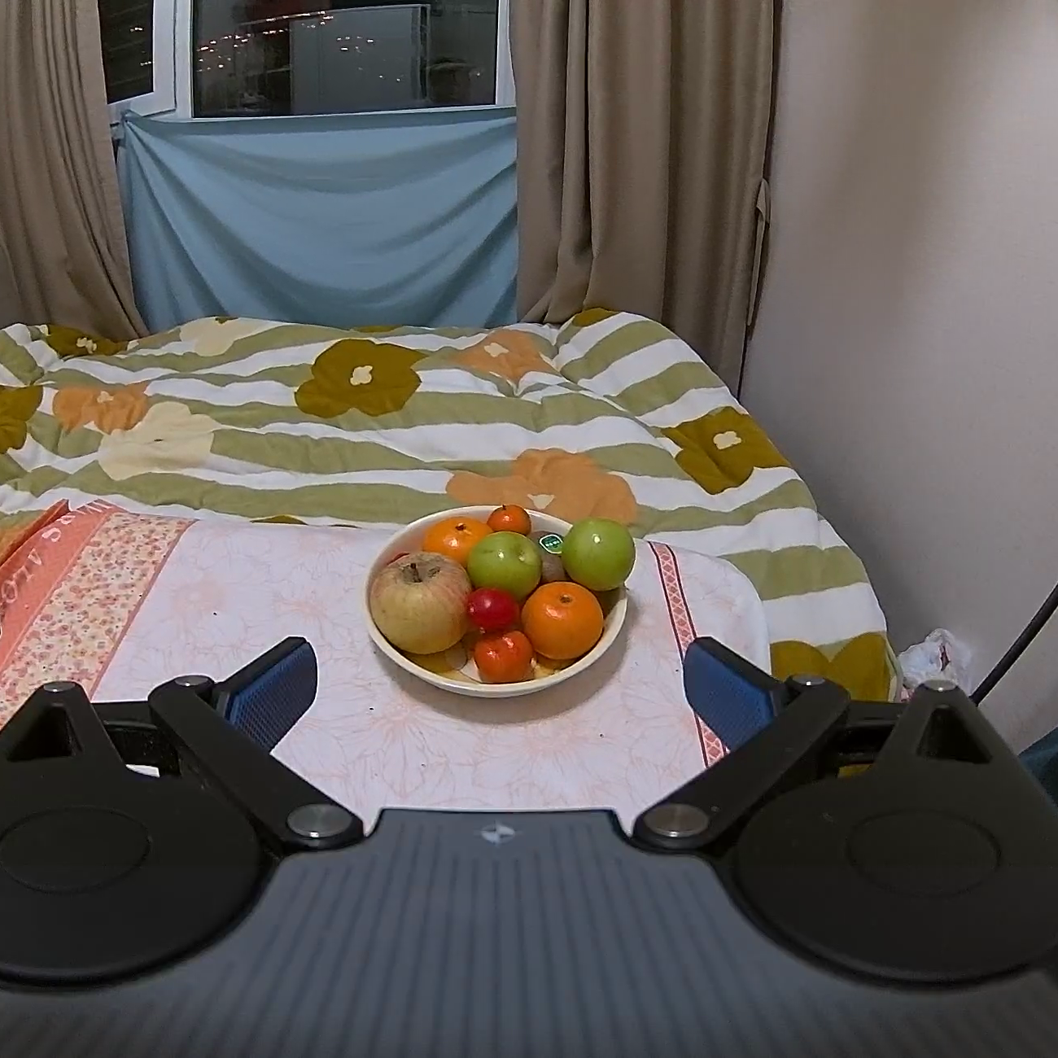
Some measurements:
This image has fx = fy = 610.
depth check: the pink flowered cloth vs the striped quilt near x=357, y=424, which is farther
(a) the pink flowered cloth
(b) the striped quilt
b

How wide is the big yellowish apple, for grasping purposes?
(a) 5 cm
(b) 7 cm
b

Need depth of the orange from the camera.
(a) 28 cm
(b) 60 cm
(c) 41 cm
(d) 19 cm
c

